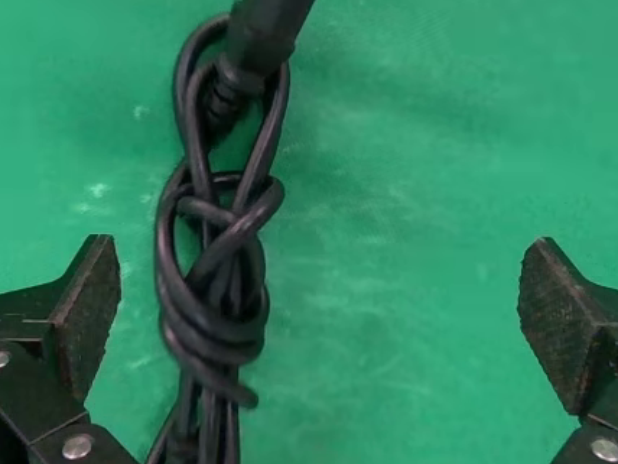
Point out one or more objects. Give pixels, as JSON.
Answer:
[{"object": "power cord", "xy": [218, 259]}]

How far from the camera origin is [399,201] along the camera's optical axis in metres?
0.241

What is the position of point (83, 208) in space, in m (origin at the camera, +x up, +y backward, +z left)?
(0.008, -0.217, 0.080)

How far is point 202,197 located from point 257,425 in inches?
3.91

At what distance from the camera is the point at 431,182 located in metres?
0.242

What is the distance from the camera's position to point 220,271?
7.81 inches

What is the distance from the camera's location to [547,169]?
25.0 centimetres

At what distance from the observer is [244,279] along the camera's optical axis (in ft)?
0.681

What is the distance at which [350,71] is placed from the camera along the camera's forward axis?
229mm

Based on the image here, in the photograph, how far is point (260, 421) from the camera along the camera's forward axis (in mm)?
247

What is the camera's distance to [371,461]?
0.257m

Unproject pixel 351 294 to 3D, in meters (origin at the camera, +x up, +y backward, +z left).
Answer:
(-0.024, -0.244, -0.016)

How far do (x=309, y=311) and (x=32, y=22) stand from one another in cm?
14.2

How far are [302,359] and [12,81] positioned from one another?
0.477ft

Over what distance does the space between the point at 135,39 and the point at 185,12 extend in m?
0.020
